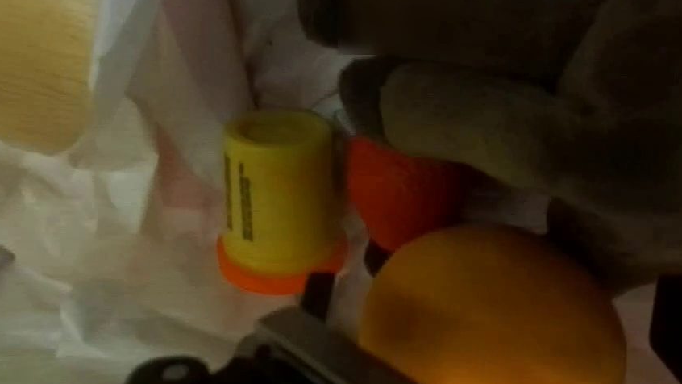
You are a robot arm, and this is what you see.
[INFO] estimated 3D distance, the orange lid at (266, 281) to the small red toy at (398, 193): 0.07 m
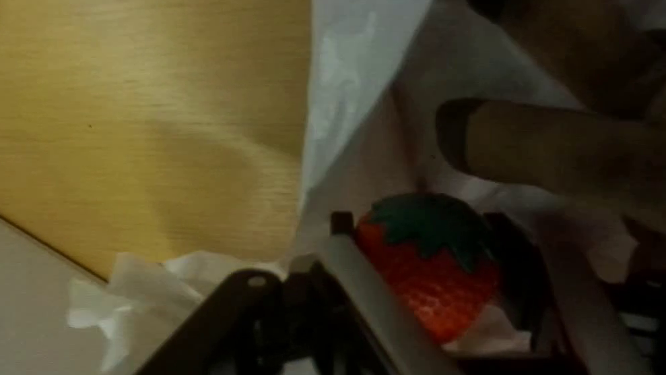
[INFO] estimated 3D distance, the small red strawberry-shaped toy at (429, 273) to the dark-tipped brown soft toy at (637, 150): 0.06 m
